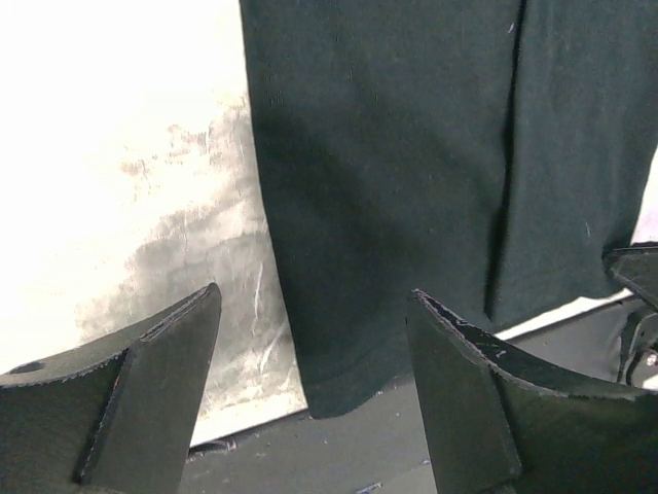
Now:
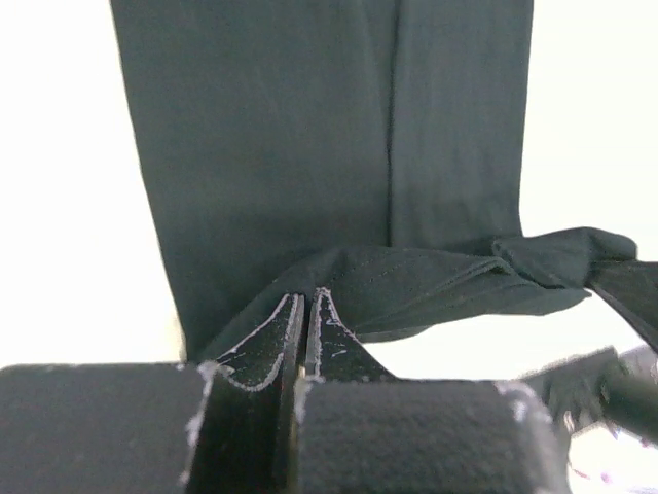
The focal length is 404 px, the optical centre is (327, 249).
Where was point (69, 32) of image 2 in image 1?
out of view
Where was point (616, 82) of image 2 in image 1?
out of view
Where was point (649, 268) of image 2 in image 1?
moved
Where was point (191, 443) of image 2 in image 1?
on the gripper
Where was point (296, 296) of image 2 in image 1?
on the gripper
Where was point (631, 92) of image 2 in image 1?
out of view
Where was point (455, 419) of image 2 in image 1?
on the gripper
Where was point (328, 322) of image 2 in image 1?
on the gripper
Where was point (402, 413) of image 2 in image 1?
on the gripper
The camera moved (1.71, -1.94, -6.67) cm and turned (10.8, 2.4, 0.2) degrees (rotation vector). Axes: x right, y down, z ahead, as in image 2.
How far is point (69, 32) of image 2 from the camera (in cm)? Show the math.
In image 1: out of view, so can't triangulate
Estimated depth ≈ 16.7 cm
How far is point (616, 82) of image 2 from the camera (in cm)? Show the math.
In image 1: out of view, so can't triangulate
Estimated depth ≈ 35.2 cm
